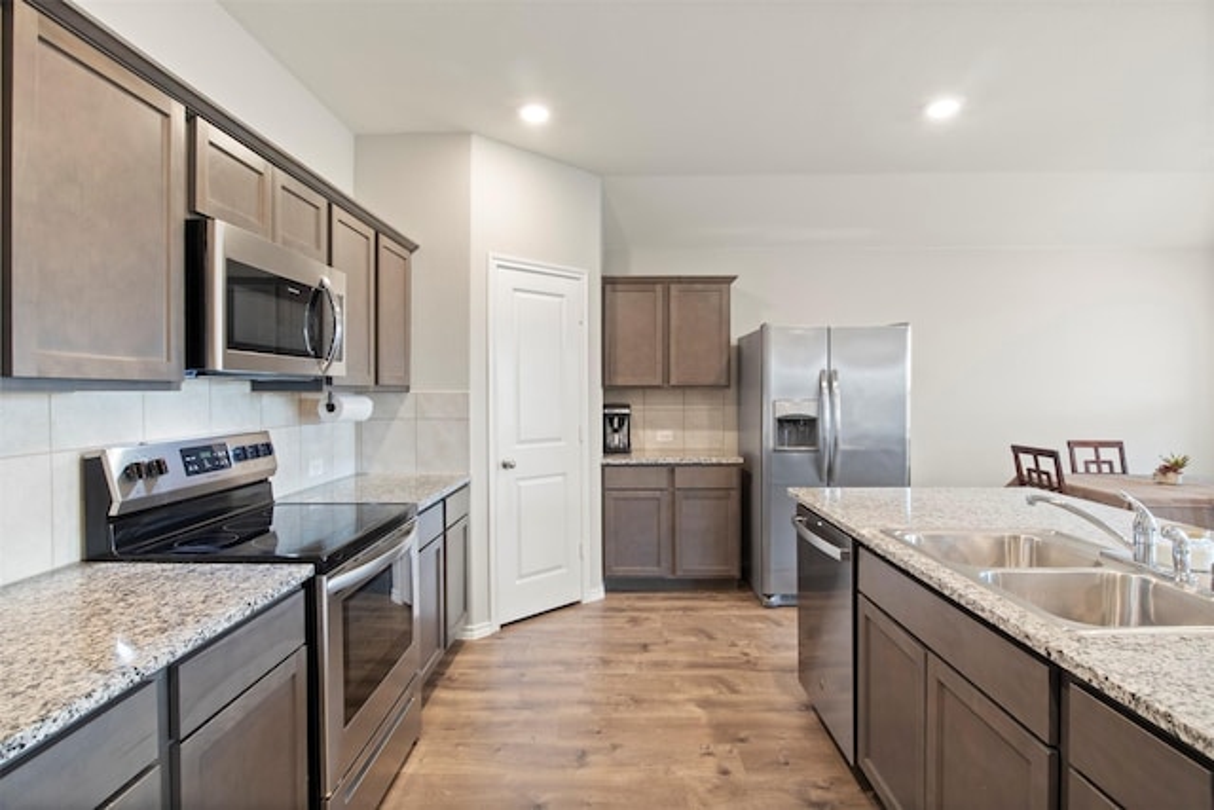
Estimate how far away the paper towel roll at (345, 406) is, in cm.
252.1
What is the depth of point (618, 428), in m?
4.293
